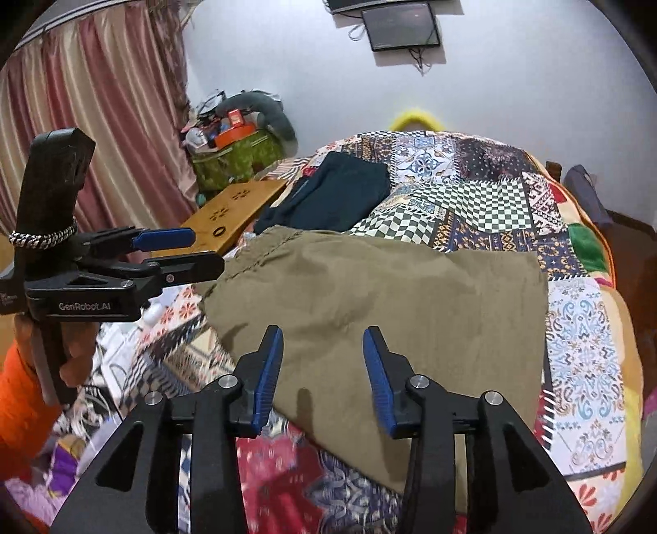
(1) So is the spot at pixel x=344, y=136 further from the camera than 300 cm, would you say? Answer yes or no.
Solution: no
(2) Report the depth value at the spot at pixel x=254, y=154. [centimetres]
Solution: It's roughly 156.6 cm from the lens.
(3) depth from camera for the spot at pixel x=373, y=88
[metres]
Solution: Somewhere near 1.241 m.
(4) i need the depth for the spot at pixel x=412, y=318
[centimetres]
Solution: About 21.4 cm.
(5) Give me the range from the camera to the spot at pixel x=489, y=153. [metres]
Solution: I'd say 0.541 m.
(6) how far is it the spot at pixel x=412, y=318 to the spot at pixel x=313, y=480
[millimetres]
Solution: Approximately 156 mm.
